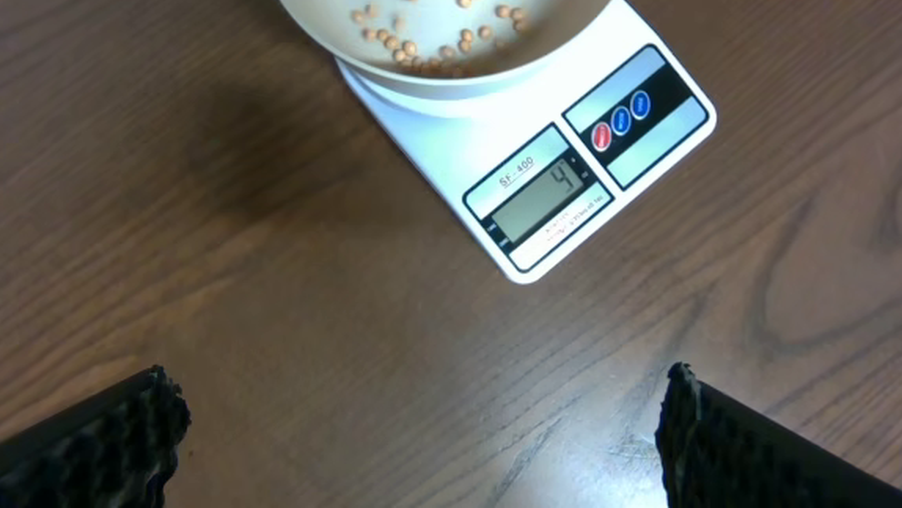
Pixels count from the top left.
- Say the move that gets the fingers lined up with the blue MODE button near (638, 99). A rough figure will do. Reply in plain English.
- Shift it 121 mm right and 8 mm up.
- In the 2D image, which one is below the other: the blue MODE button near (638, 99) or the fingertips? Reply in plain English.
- The fingertips appear below the blue MODE button near (638, 99) in the 2D image.
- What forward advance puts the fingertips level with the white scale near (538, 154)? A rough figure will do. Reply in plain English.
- About 204 mm along the axis.
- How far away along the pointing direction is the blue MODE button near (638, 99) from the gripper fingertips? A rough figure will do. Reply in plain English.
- About 221 mm along the axis.
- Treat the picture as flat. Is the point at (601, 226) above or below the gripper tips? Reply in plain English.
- In the picture, the point at (601, 226) is above the gripper tips.
